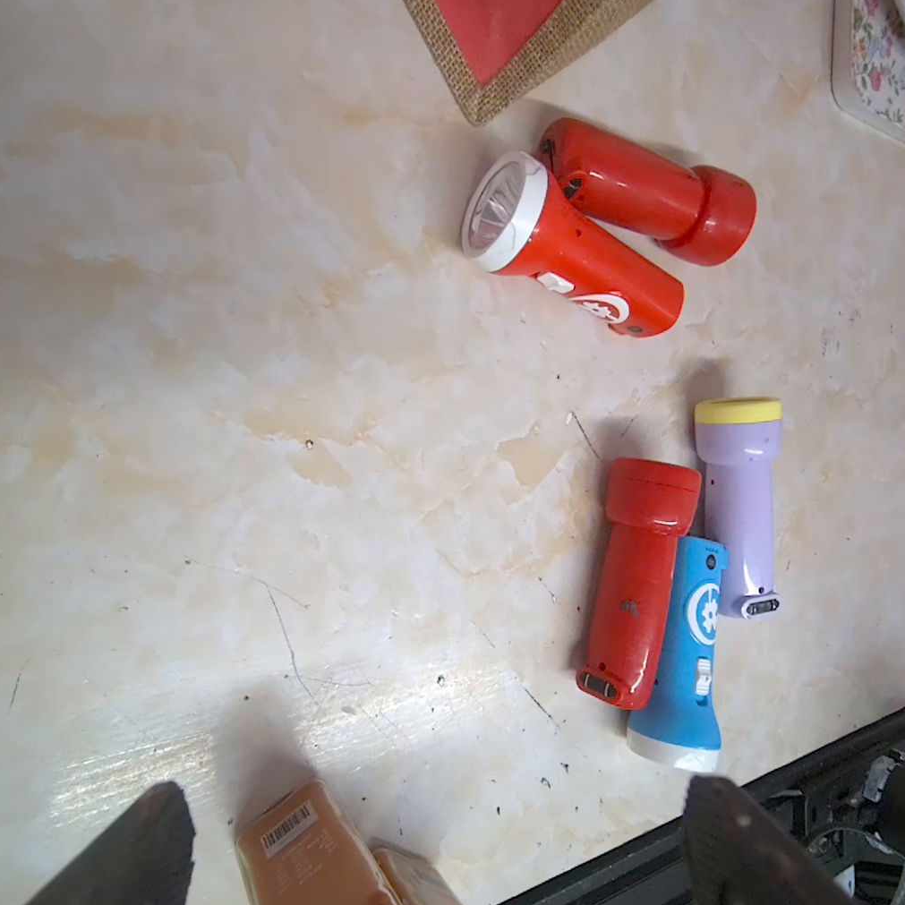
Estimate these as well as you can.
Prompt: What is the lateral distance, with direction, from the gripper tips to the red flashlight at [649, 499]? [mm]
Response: 110 right

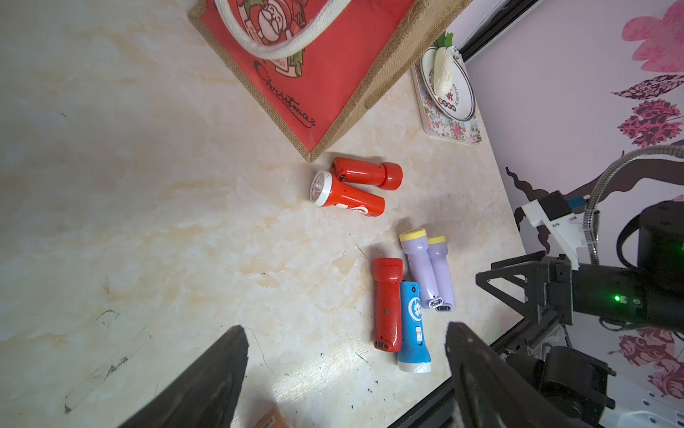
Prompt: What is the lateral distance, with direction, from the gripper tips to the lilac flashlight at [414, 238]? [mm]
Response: 115 right

